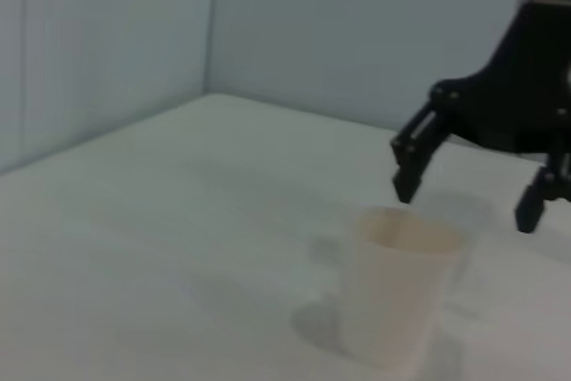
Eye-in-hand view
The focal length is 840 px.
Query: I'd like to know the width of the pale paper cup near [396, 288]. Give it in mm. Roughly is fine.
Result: Approx. 61mm
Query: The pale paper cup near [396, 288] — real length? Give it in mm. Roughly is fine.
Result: Approx. 99mm
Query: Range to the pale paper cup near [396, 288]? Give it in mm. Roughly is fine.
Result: Approx. 494mm
